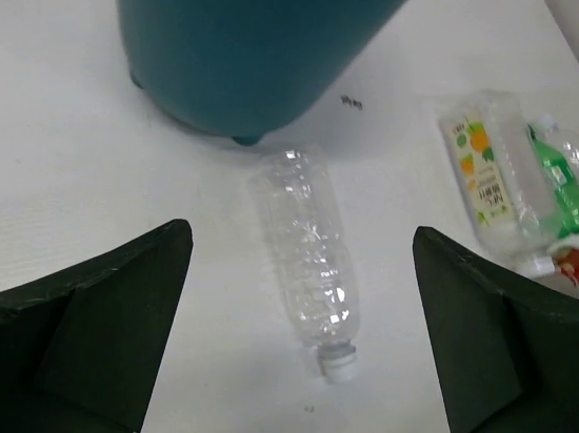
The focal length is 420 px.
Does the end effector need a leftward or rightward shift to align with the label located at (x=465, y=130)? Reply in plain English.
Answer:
Right, as far as I can tell.
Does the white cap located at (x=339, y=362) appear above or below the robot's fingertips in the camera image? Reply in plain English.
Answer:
The white cap located at (x=339, y=362) appears below the robot's fingertips in the camera image.
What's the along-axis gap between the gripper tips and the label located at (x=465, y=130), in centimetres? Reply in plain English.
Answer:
Estimated 29.9 cm.
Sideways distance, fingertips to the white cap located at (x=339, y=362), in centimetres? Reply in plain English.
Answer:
Roughly 2.6 cm right for the white cap located at (x=339, y=362).
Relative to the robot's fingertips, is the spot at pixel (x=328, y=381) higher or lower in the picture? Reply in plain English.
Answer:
In the picture, the spot at pixel (x=328, y=381) appears lower than the robot's fingertips.
